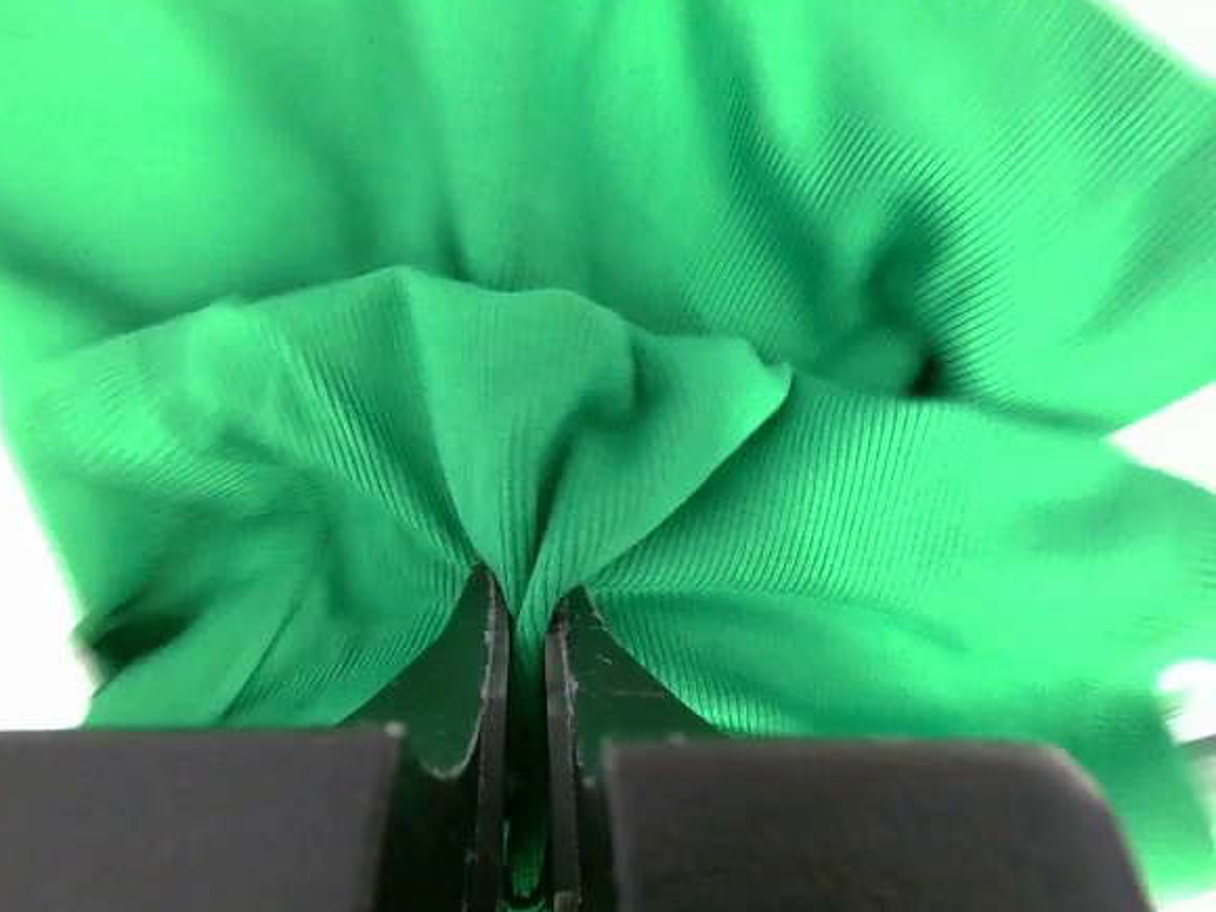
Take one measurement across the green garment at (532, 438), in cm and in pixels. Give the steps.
Real span ≈ 21.0 cm
Edges: (9, 438), (1101, 438)
Apparent span = 1101 − 9 = 1092 px
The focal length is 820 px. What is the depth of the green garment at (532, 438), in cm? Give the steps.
Distance from the camera = focal length × real span ÷ apparent span = 820 × 21.0 ÷ 1092 = 15.8 cm
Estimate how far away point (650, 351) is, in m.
0.148
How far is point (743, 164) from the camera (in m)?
0.152
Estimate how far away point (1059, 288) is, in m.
0.145
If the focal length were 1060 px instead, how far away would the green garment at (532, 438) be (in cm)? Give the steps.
Distance from the camera = focal length × real span ÷ apparent span = 1060 × 21.0 ÷ 1092 = 20.4 cm
